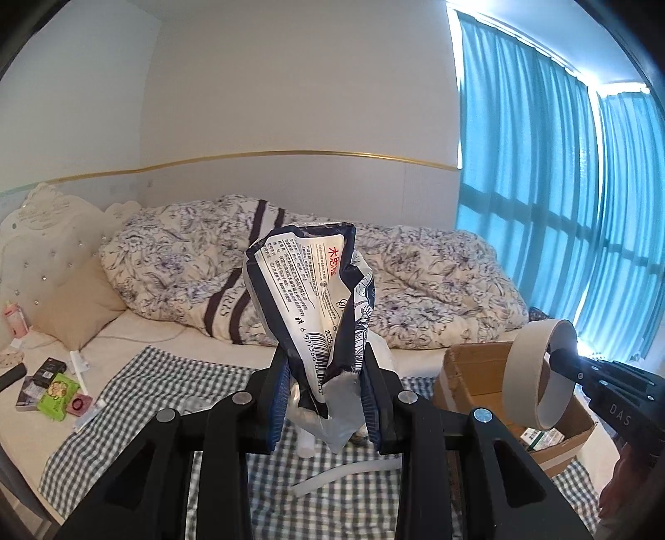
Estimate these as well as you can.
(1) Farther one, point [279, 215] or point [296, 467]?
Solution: point [279, 215]
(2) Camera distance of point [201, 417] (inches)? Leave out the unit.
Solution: 2.8
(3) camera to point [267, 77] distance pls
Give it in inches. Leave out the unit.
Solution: 42.5
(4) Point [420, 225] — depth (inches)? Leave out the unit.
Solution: 52.3
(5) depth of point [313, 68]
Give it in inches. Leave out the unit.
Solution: 41.3
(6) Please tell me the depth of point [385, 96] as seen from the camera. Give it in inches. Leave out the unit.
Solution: 42.6
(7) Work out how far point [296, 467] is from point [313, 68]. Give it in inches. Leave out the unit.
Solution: 65.5
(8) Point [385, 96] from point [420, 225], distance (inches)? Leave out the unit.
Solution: 29.9
